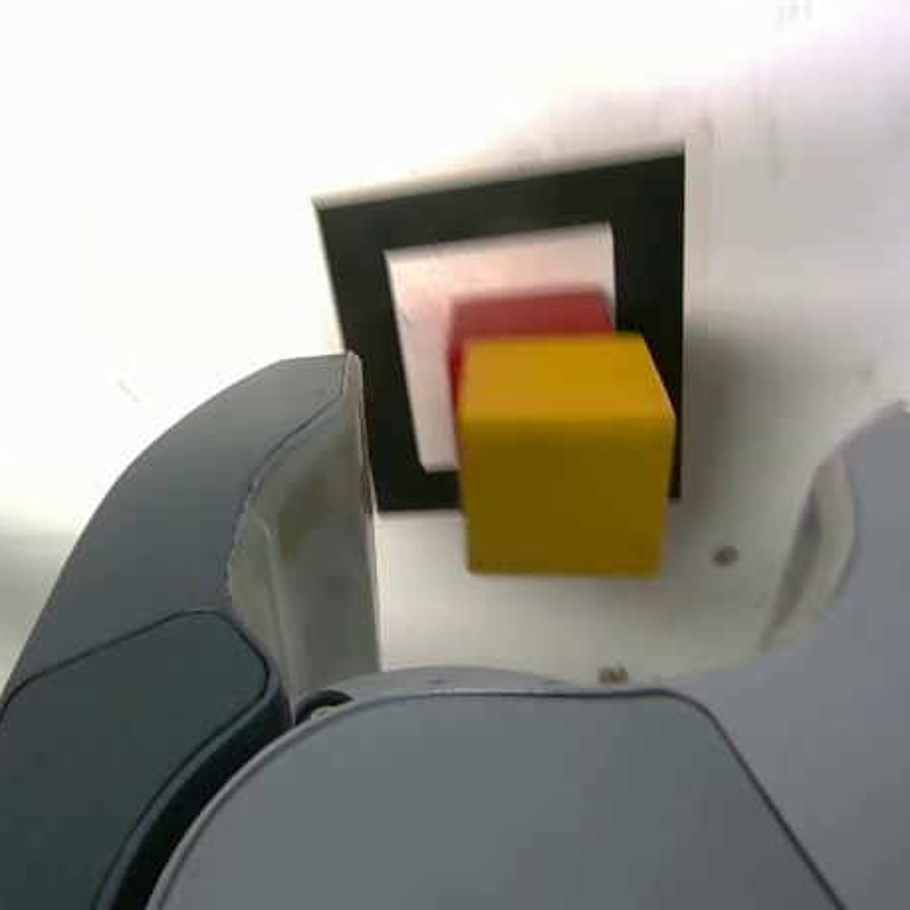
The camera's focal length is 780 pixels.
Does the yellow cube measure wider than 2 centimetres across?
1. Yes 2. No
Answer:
1.
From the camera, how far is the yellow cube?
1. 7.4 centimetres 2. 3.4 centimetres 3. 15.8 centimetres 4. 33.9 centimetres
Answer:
3.
